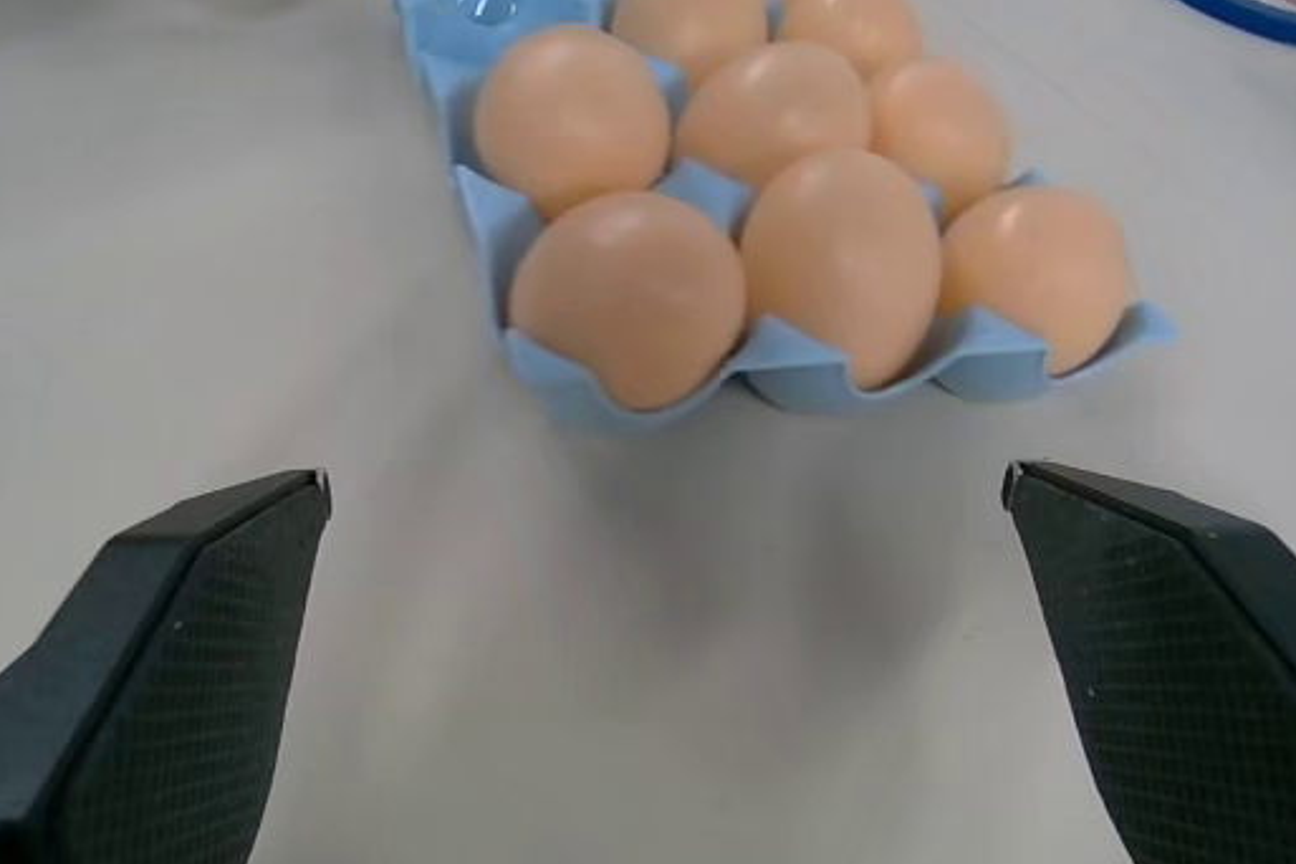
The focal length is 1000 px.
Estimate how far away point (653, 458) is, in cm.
19.2
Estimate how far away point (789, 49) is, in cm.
21.5
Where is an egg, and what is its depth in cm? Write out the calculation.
Pixel: (630, 286)
Edge pixels: (550, 228), (726, 355)
Size in pixels = √((726 − 550)² + (355 − 228)²) = 217 px
Physical size ≈ 3.8 cm
Distance from the camera = focal length × physical size / size in pixels = 1000 × 3.8 / 217 = 17.5 cm
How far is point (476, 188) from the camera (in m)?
0.191
